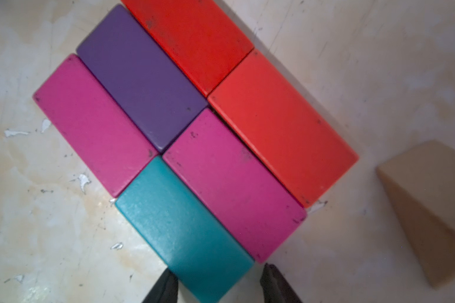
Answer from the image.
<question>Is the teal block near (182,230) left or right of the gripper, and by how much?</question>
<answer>1.7 cm left.</answer>
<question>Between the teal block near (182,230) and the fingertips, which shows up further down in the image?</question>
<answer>The fingertips.</answer>
